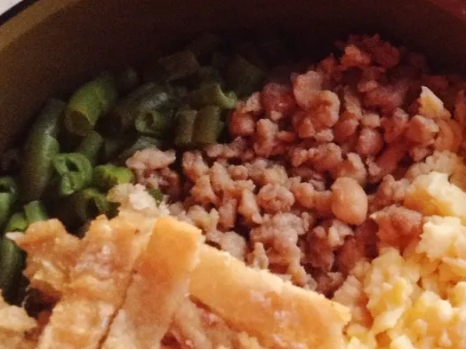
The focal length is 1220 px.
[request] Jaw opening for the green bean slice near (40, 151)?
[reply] About 0.8 centimeters
